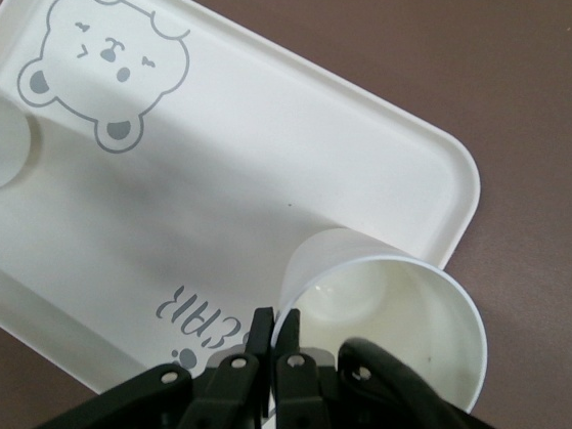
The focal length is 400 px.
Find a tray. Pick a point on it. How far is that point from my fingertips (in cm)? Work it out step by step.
Where the fingertips would meet: at (275, 329), depth ≈ 16.4 cm
Tray: at (194, 149), depth ≈ 23.8 cm
Ahead = object depth - fingertip depth = 23.8 - 16.4 = 7.4 cm
Right of the fingertips ≈ -5.3 cm
Down from the fingertips ≈ -8.1 cm
Straight-line distance = √(ahead² + right² + down²) = √(7.4² + (-5.3)² + (-8.1)²) = 12.2 cm
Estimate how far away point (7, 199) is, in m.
0.25
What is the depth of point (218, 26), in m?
0.24
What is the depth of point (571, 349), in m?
0.21
